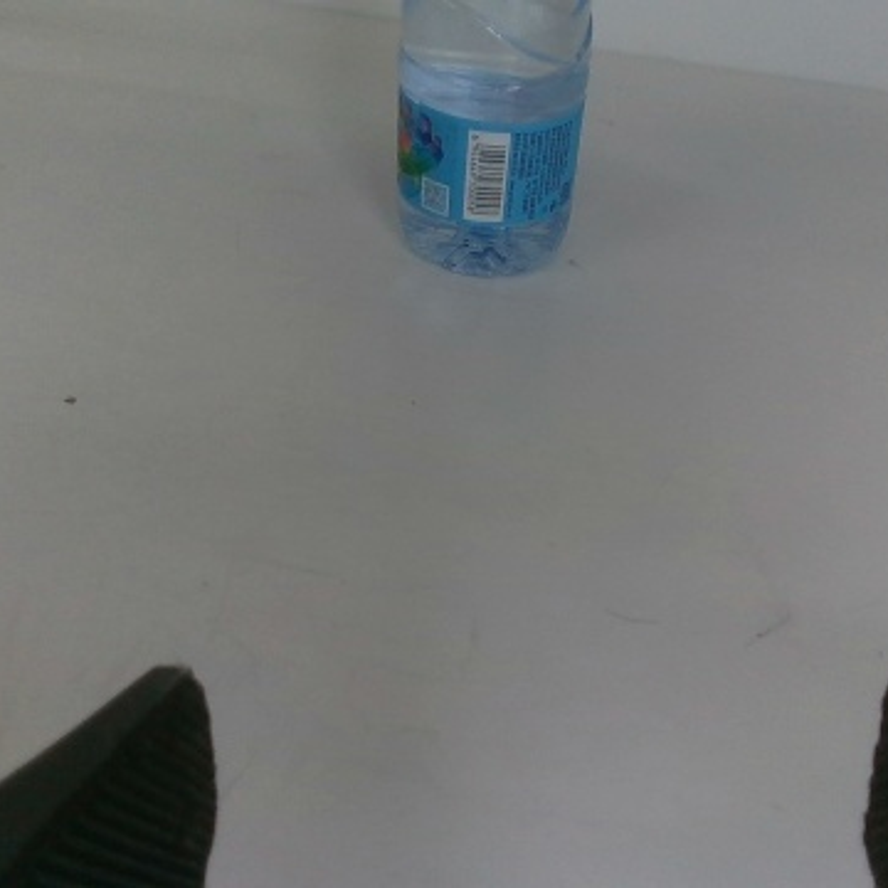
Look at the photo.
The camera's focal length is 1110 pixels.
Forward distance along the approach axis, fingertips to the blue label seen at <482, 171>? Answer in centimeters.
27.9
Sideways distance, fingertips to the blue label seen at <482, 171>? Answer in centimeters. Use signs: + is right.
-1.1
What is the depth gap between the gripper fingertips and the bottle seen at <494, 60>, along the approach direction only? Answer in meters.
0.280
